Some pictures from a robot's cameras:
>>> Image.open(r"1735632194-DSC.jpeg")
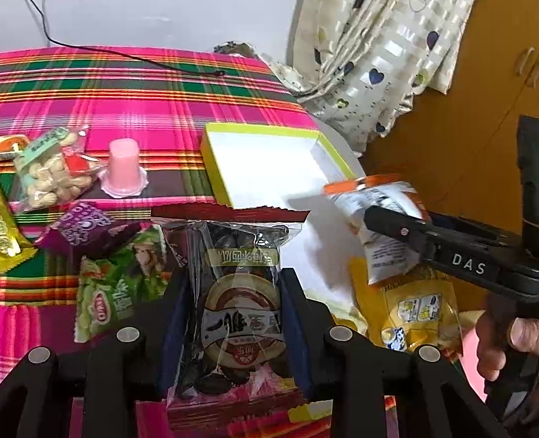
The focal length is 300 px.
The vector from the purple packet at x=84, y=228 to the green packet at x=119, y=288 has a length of forty-eight millimetres.
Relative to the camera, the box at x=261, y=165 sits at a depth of three hundred twenty-nine millimetres.
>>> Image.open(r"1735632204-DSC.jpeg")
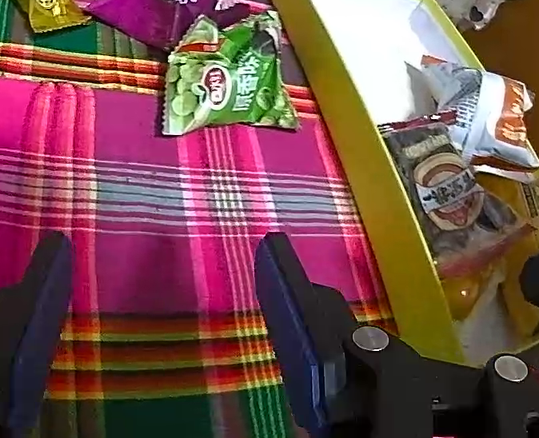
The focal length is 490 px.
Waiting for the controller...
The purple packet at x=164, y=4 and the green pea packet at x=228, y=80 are fifty millimetres apart.
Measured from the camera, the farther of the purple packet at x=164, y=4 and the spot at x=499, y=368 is the purple packet at x=164, y=4.
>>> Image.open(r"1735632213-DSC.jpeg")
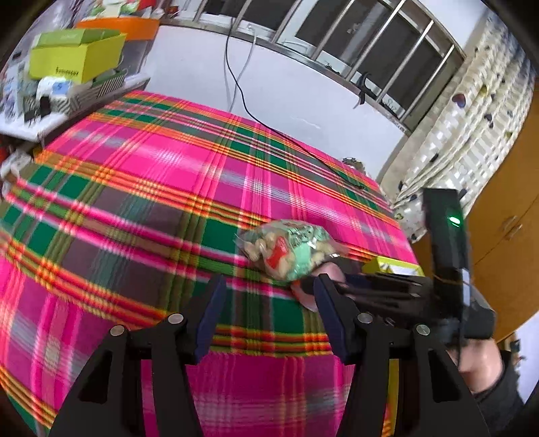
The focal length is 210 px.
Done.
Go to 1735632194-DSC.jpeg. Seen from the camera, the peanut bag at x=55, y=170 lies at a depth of one hundred eighty-six millimetres.
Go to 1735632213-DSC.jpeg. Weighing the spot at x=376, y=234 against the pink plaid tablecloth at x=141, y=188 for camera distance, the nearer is the pink plaid tablecloth at x=141, y=188.
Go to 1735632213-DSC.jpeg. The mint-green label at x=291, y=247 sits one hundred ninety-six millimetres from the camera.
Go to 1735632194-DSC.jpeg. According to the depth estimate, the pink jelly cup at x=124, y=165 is two hundred twenty-eight millimetres from the camera.
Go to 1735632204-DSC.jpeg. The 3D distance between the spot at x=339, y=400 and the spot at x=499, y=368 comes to thirty millimetres.
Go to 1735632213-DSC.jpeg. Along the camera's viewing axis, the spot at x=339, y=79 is five hundred forty-two millimetres out.
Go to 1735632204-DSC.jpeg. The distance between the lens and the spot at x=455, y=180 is two hundred thirty-three millimetres.
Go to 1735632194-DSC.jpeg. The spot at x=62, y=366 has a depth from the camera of sixty millimetres.
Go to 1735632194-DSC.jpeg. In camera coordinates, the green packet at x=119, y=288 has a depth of one hundred sixty millimetres.
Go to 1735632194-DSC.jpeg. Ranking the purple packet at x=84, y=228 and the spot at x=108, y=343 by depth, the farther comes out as the purple packet at x=84, y=228.
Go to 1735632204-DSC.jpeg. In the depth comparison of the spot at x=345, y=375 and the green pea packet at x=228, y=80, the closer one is the spot at x=345, y=375.
